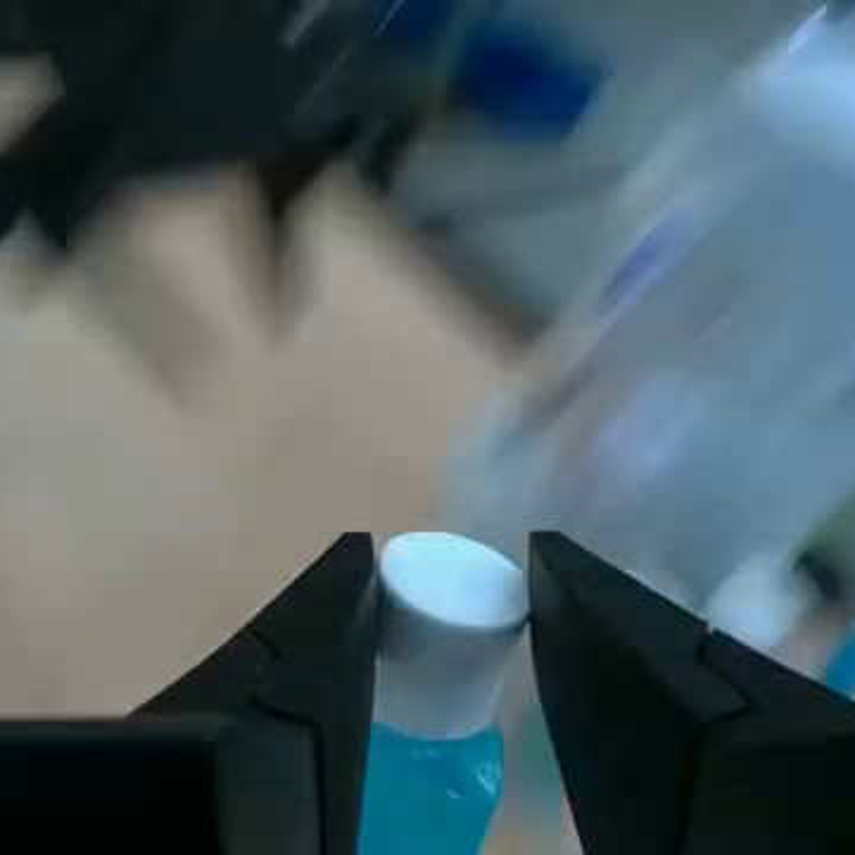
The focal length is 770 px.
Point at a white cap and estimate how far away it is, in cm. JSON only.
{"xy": [452, 585], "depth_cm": 10.0}
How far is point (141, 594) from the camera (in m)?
0.285
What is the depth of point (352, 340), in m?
0.411
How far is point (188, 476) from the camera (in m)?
0.328
